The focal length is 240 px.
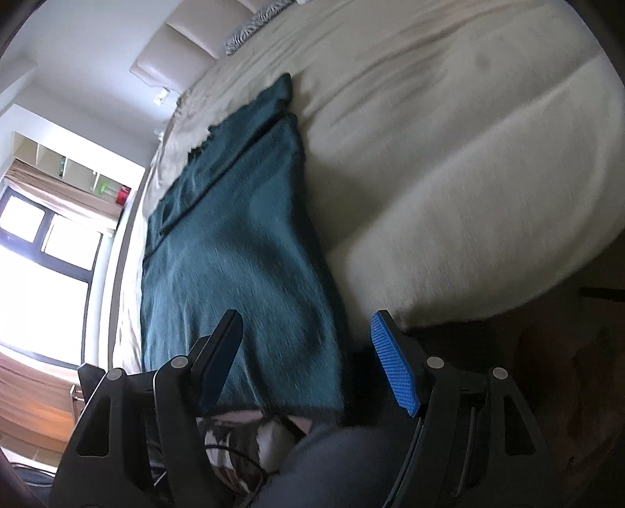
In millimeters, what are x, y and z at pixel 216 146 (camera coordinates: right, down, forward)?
(-174, -206, 419)

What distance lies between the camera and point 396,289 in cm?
14.2

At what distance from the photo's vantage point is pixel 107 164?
1.673 m

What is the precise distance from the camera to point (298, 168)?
245 millimetres

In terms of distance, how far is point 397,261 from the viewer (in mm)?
148

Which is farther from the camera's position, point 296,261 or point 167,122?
point 167,122

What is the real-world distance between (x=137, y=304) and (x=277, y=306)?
20.25 inches

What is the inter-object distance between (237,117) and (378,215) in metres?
0.394

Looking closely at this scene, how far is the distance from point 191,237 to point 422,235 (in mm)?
344

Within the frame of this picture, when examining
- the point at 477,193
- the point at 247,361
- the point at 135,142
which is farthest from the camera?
the point at 135,142

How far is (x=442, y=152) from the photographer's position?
149mm

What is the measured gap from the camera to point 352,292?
0.534 feet

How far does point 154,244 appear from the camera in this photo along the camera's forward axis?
0.497 metres

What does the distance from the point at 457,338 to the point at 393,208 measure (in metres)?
0.101

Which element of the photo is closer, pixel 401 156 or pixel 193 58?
pixel 401 156

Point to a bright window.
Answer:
(47,257)

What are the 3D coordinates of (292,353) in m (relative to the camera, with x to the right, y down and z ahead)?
(-0.009, 0.076, 0.169)

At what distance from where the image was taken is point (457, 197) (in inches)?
5.14
